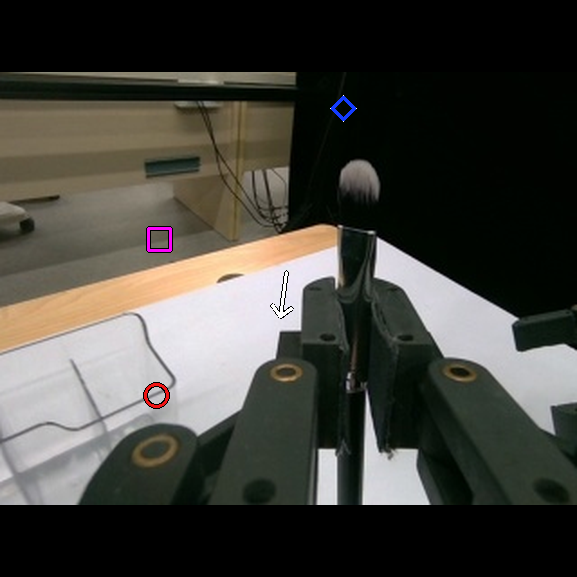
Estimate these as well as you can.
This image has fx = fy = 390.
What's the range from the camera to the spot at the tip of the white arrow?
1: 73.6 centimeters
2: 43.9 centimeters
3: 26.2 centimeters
2: 43.9 centimeters
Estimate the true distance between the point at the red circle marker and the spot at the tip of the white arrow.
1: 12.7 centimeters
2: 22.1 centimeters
2: 22.1 centimeters
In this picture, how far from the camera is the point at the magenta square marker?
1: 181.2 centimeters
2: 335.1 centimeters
1: 181.2 centimeters
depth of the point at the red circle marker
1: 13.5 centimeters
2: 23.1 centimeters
2: 23.1 centimeters
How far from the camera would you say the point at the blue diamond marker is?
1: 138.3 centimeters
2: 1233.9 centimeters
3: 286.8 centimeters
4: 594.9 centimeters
1: 138.3 centimeters
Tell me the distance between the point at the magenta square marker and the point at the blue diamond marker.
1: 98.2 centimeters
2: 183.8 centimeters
1: 98.2 centimeters
